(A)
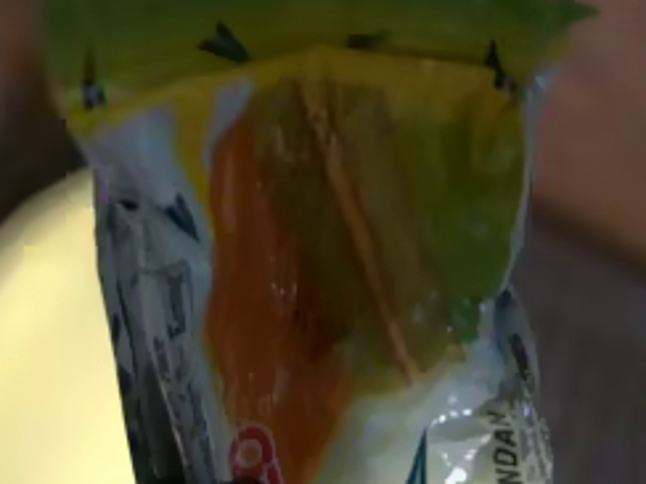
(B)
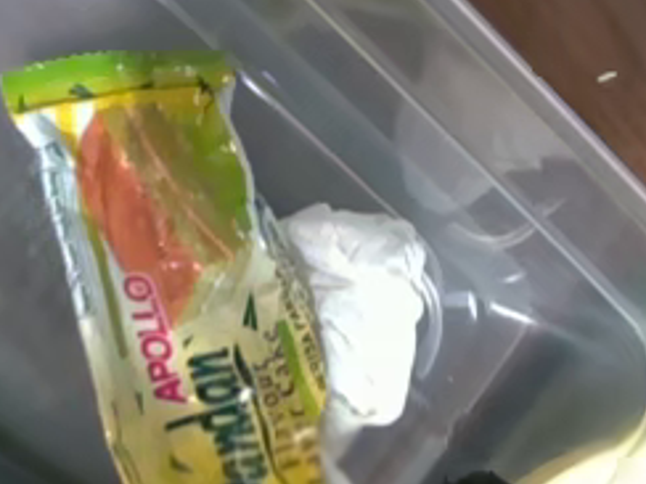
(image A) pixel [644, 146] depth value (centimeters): 32.8
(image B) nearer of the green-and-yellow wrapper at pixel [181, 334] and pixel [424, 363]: green-and-yellow wrapper at pixel [181, 334]
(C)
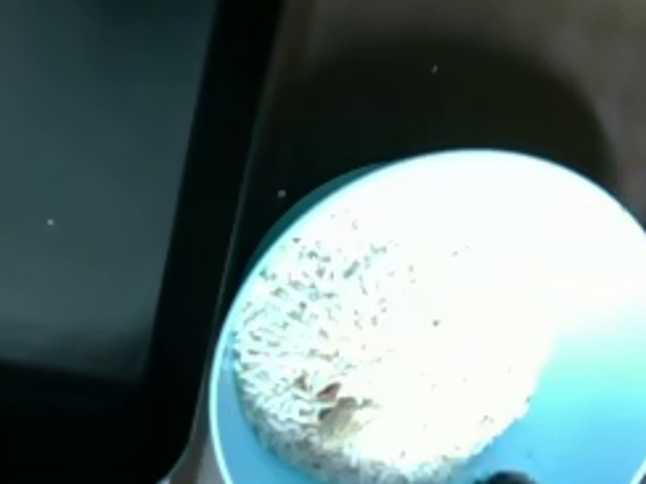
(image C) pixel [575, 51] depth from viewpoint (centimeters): 25.4
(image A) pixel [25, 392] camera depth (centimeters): 22.7
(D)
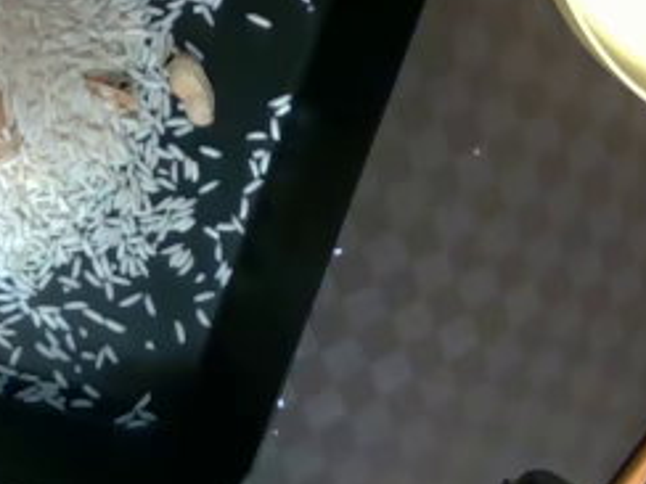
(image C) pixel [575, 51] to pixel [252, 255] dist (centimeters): 11.0
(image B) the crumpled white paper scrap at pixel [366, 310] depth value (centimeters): 21.4
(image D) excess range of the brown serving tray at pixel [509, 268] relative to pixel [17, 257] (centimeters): 5.9
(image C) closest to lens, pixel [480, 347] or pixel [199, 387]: pixel [199, 387]
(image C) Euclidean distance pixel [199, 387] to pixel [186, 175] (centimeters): 5.8
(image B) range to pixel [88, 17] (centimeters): 20.7
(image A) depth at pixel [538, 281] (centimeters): 30.8
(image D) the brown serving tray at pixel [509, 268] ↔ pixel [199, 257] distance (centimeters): 10.4
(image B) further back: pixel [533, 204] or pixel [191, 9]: pixel [533, 204]
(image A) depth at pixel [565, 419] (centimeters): 31.7
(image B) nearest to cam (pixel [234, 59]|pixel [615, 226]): pixel [234, 59]
